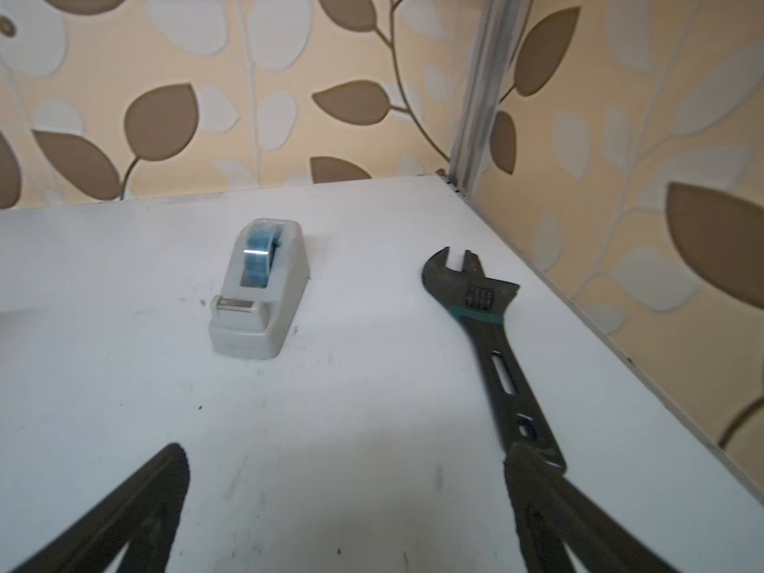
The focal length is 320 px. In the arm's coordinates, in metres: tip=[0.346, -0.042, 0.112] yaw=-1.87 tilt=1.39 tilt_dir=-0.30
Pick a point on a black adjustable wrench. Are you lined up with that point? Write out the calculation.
Black adjustable wrench: pixel (476, 297)
Spot straight below the gripper: (345, 570)
Gap right in the image ≈ 0.112 m
Gap up in the image ≈ 0.167 m
Image right, in the arm's axes = (cos(yaw), sin(yaw)) = (cos(-1.87), sin(-1.87)) = (-0.295, -0.956)
Image up, in the arm's axes = (-sin(yaw), cos(yaw)) = (0.956, -0.295)
Move = gap right × image right + gap up × image up = 0.112 × (-0.295, -0.956) + 0.167 × (0.956, -0.295) = (0.127, -0.156) m
New position = tip + move = (0.346, -0.042) + (0.127, -0.156) = (0.473, -0.198) m
Distance to move = √(0.127² + (-0.156)²) = 0.201 m
Lined up (within 0.02 m)? 0.201 ≥ 0.02, so no
